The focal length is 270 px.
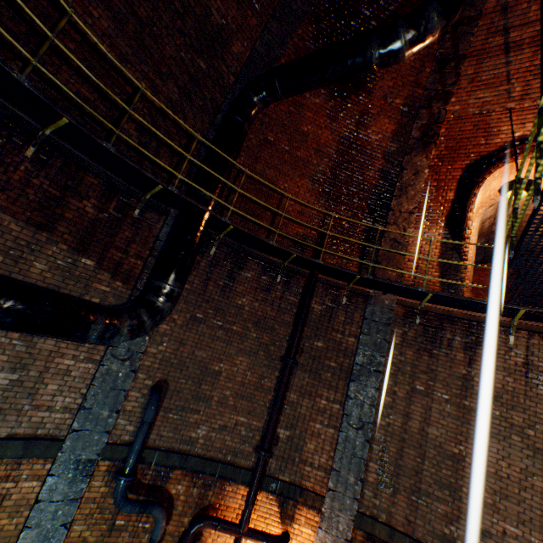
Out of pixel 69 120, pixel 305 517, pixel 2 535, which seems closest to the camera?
pixel 69 120

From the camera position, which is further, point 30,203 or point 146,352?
point 146,352

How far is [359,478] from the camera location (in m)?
5.94

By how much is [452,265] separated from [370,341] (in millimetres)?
2886

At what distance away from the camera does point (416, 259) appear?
734 cm

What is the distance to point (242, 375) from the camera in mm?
6574

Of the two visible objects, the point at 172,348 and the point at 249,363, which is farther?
the point at 249,363

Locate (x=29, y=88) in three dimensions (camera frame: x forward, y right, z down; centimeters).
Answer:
(356, -318, -240)

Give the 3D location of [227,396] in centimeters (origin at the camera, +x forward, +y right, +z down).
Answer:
(640, -103, 295)

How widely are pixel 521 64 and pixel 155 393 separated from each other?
35.5ft

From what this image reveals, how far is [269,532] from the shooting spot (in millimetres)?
5676

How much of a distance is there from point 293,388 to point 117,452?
3.88m

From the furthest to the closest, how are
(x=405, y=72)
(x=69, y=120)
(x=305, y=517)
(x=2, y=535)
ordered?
(x=405, y=72), (x=305, y=517), (x=2, y=535), (x=69, y=120)

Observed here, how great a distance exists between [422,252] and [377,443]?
16.0ft

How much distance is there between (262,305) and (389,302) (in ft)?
10.8

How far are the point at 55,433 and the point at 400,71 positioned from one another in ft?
36.0

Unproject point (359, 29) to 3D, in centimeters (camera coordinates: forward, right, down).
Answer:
(662, 214, -591)

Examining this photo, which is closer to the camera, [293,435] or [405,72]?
[293,435]

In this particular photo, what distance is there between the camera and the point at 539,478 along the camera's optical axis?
5090 millimetres

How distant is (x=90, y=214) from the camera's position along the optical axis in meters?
5.23

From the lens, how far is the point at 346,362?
6.87 metres

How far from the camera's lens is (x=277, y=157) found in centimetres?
736

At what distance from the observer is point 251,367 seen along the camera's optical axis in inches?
262
